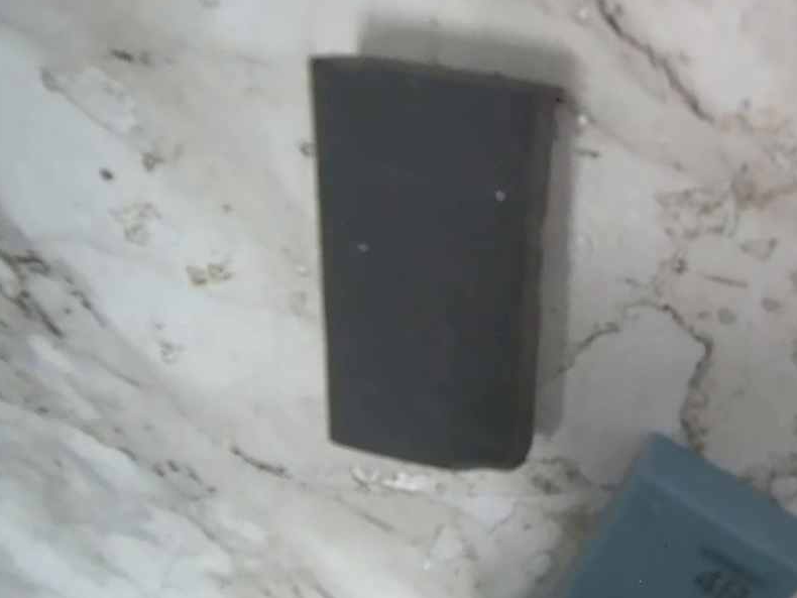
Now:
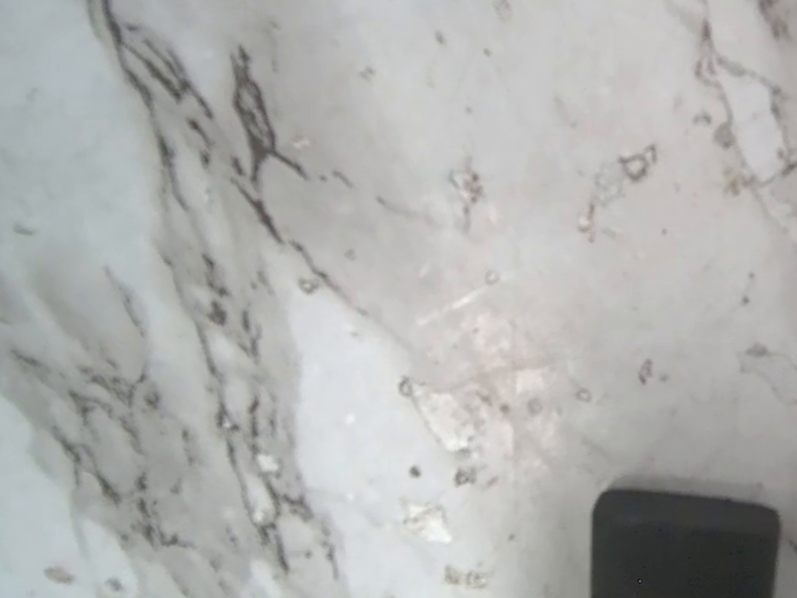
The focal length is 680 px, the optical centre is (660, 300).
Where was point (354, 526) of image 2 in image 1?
[89, 262]
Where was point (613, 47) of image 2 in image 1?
out of view
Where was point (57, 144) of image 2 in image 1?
out of view
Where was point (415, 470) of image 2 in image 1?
[105, 173]
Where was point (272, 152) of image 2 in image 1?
out of view
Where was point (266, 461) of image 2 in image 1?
out of view
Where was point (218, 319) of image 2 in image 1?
out of view
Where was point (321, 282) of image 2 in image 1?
out of view
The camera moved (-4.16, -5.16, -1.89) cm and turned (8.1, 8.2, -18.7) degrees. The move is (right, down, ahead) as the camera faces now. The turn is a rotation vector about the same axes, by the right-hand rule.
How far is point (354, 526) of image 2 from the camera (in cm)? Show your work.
In image 1: (89, 262)
Lens distortion: small, but non-square pixels can throw off triangulation
Depth ≈ 10.2 cm
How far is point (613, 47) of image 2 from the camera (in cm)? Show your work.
In image 1: out of view, so can't triangulate
Depth ≈ 8.8 cm
